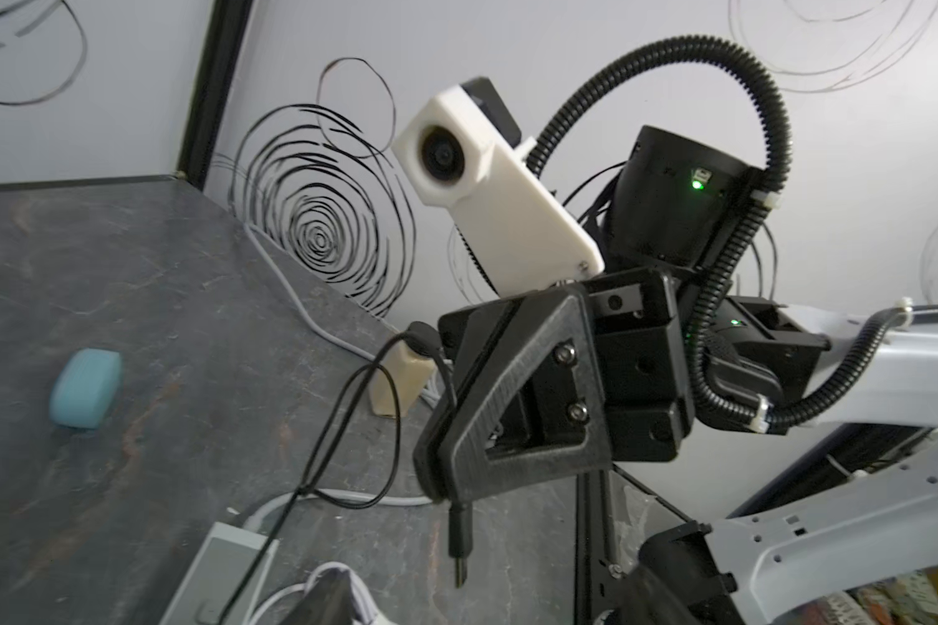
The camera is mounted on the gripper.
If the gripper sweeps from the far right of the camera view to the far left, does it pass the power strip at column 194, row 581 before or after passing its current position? after
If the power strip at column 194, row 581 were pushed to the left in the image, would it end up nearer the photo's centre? no
